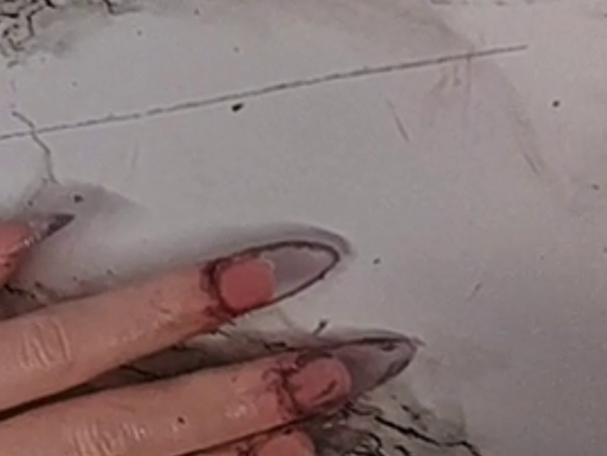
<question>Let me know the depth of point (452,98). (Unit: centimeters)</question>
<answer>I'd say 15.2 centimeters.</answer>
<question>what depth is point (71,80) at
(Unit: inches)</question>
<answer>Its depth is about 7.0 inches.</answer>
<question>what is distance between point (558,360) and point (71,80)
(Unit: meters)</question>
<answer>The distance is about 0.125 meters.</answer>
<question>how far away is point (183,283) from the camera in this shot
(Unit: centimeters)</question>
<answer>That's 14.6 centimeters.</answer>
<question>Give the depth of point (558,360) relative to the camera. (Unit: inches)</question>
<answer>Around 5.6 inches.</answer>
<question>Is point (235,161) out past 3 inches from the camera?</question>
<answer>yes</answer>
